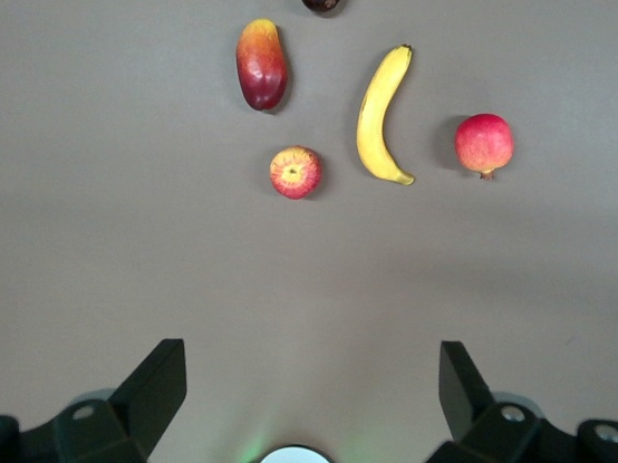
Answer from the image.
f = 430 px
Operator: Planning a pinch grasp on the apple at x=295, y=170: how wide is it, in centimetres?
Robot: 6.8 centimetres
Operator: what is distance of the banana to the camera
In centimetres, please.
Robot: 59.9 centimetres
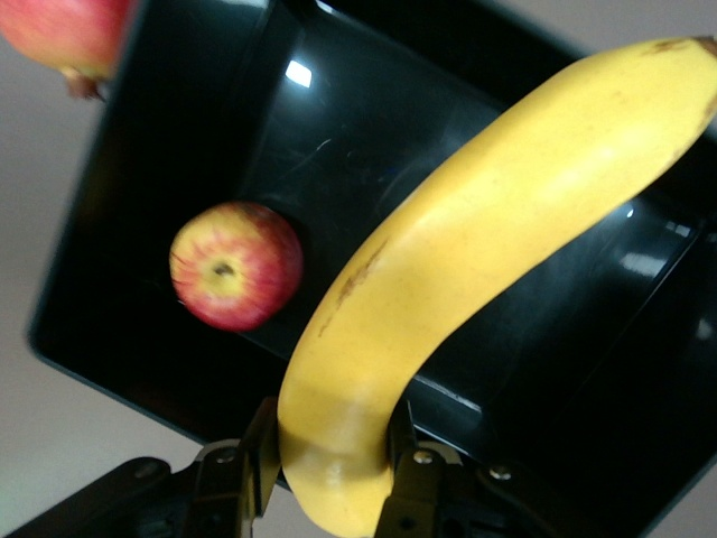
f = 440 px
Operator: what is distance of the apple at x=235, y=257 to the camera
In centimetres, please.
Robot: 22.9 centimetres
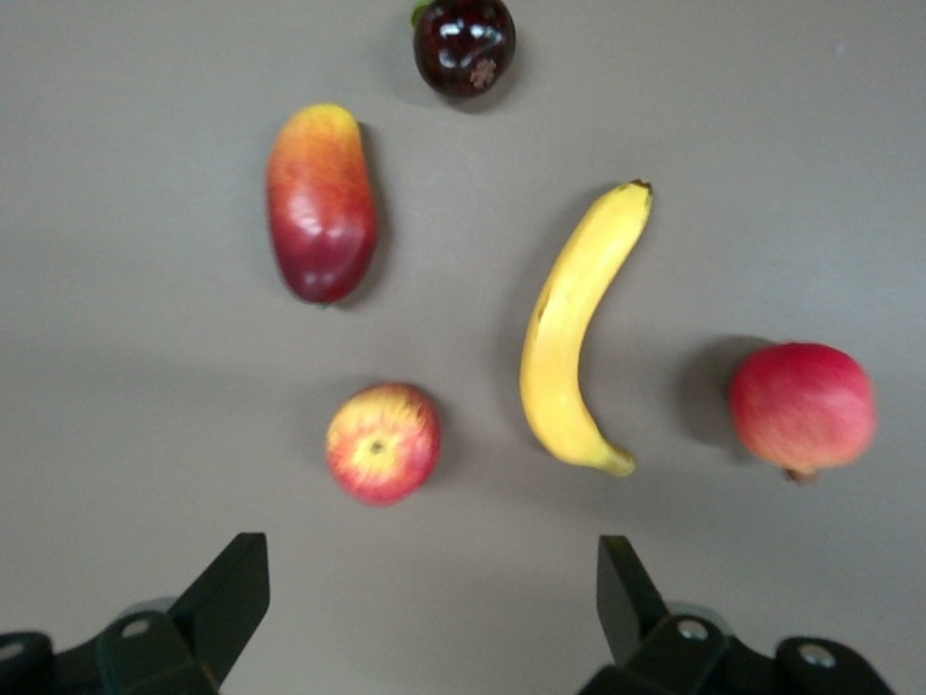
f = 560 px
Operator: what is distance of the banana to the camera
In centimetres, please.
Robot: 35.6 centimetres
